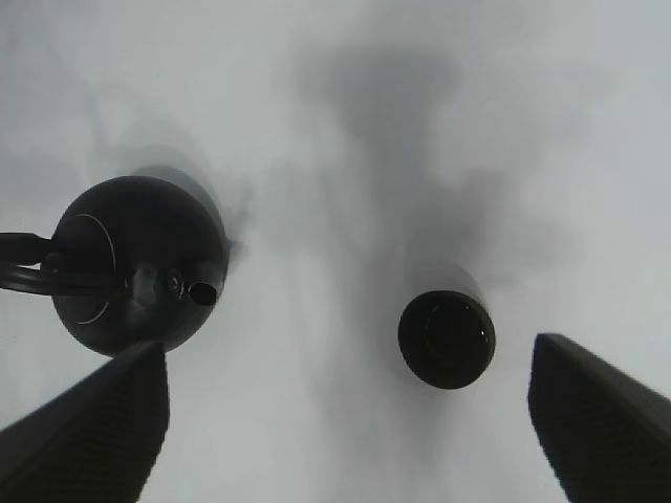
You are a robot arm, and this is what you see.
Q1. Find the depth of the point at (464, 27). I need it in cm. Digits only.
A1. 32.0

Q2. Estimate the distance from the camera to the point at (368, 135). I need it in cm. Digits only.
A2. 34.4

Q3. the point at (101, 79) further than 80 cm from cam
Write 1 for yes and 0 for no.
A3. 0

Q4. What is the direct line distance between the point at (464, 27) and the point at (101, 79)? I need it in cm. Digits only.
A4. 31.1

